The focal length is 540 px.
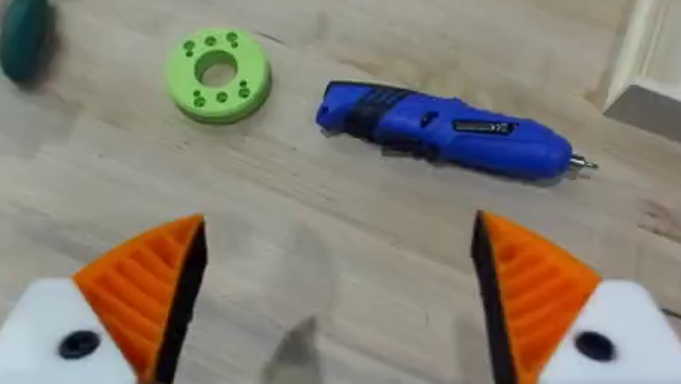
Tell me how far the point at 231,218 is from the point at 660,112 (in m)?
0.362

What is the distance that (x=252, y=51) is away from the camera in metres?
0.474

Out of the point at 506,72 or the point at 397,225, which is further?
the point at 506,72

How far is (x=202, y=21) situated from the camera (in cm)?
50.8

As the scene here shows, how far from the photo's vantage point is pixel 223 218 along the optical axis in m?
0.446

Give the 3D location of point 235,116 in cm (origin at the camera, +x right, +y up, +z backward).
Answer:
(-9.1, 6.5, -46.7)

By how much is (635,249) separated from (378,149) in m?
0.222

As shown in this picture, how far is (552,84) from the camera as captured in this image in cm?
49.3

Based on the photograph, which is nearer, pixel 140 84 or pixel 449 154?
pixel 449 154

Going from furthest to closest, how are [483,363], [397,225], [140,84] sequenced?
1. [140,84]
2. [397,225]
3. [483,363]

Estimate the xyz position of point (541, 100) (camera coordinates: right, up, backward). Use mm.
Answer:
(178, 81, -488)

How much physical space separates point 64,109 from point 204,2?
0.532ft

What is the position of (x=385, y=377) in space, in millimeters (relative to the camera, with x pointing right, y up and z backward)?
(34, -139, -408)

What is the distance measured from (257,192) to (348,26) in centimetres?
18.2

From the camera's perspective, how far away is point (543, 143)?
1.397ft

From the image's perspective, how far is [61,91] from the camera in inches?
18.93

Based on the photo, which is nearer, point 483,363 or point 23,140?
point 483,363

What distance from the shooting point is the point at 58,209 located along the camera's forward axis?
17.55 inches

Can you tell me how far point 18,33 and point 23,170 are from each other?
0.121 meters

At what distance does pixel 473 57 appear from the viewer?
501 millimetres

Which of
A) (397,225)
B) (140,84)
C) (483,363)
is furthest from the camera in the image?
(140,84)

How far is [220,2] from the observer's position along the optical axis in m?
0.515

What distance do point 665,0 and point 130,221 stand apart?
1.660 ft
